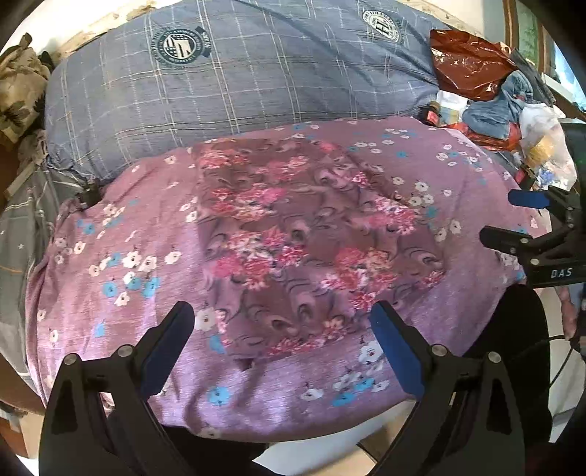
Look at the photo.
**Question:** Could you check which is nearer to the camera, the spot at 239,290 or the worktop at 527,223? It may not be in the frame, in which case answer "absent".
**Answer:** absent

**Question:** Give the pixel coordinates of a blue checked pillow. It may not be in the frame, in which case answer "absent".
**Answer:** 238,88

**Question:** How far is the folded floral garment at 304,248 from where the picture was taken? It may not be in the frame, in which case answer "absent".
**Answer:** 18.5 cm.

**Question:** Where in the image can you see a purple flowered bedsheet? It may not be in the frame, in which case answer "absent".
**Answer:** 128,256

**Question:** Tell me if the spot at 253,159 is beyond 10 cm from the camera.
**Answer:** Yep.

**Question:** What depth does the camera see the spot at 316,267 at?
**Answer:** 18.0 cm.

